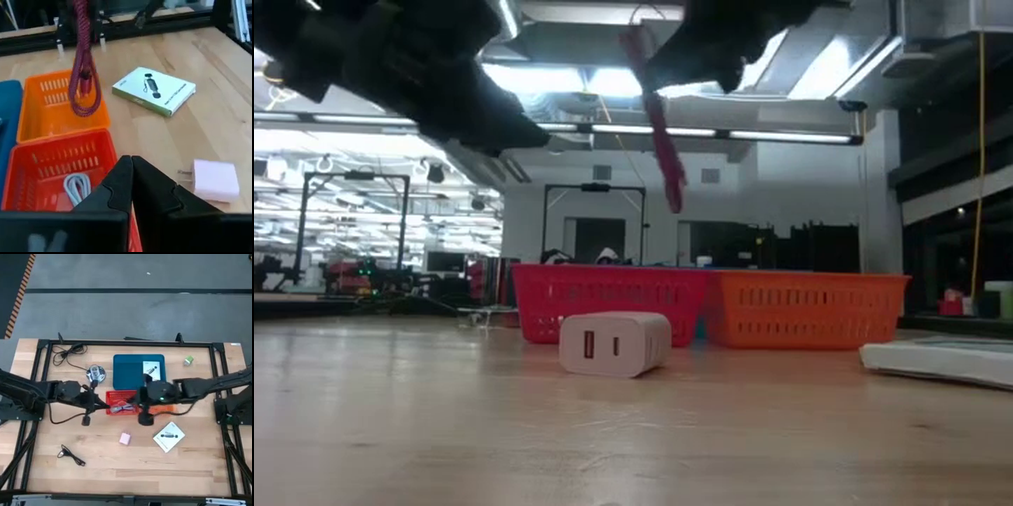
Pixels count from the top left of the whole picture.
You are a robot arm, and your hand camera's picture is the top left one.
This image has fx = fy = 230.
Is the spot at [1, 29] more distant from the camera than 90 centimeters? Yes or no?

Yes.

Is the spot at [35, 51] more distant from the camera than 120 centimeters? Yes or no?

No.

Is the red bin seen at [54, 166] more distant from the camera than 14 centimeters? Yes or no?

Yes.

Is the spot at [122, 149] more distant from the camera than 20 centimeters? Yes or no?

Yes.

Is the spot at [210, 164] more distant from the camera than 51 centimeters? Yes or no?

No.

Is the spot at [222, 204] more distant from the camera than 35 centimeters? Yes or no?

No.

